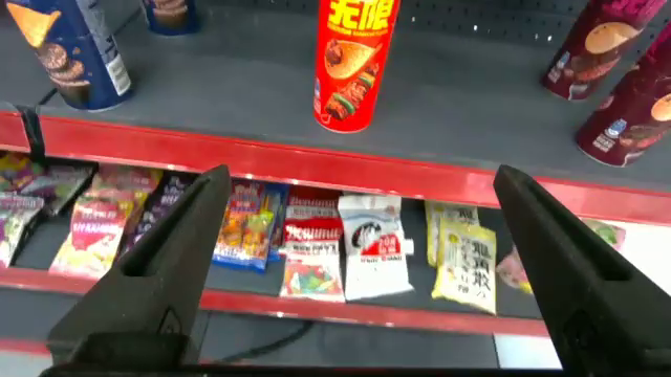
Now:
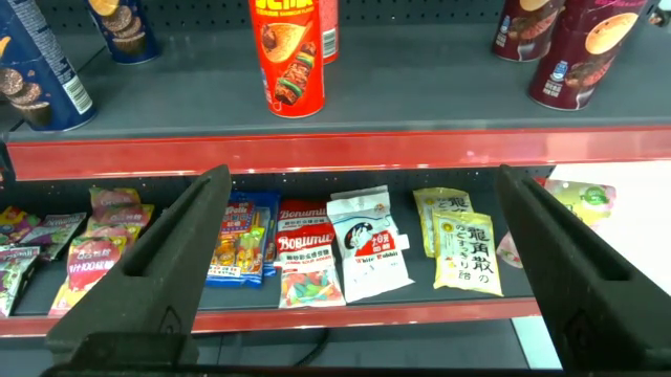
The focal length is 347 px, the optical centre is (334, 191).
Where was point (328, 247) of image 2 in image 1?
[335, 243]
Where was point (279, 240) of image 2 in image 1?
[287, 227]
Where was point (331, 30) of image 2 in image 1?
hidden
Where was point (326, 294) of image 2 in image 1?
[327, 289]
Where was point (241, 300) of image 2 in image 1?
[243, 282]
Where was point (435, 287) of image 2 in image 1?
[433, 296]
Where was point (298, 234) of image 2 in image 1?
[306, 224]
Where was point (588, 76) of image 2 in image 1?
[644, 139]
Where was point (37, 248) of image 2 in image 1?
[41, 200]
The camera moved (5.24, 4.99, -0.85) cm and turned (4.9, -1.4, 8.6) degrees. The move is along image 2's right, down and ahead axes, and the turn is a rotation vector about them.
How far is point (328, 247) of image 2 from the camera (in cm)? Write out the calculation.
In image 1: (335, 243)
Lens distortion: small
Without the rotation = (335, 243) rotated by (-4.9, 1.4, -8.6) degrees = (354, 272)
Parallax in x = 354 − 328 = 26 px
Pixels from centre = 354 − 334 = 20 px
Depth = (focal length × move right − pixels from centre × move ahead) ÷ parallax = (347 × 5.24 − 20 × (-0.85)) ÷ 26 = (1818.28 − (-17)) ÷ 26 = 1835.28 ÷ 26 = 70.6 cm
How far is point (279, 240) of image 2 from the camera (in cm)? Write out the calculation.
In image 1: (287, 227)
Lens distortion: small
Without the rotation = (287, 227) rotated by (-4.9, 1.4, -8.6) degrees = (303, 263)
Parallax in x = 303 − 279 = 24 px
Pixels from centre = 303 − 334 = -31 px
Depth = (focal length × move right − pixels from centre × move ahead) ÷ parallax = (347 × 5.24 − (-31) × (-0.85)) ÷ 24 = (1818.28 − 26.35) ÷ 24 = 1791.93 ÷ 24 = 74.7 cm
